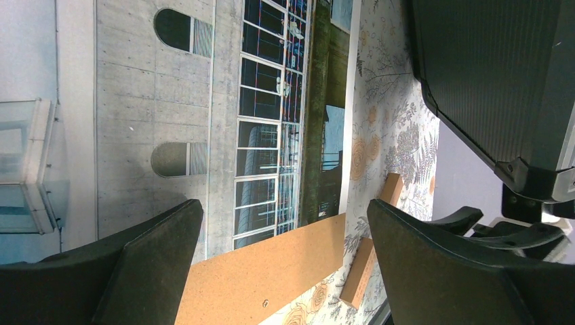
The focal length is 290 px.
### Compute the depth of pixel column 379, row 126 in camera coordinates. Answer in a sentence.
Looking through the camera, pixel column 379, row 126 is about 0.342 metres away.

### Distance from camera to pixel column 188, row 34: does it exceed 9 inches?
nope

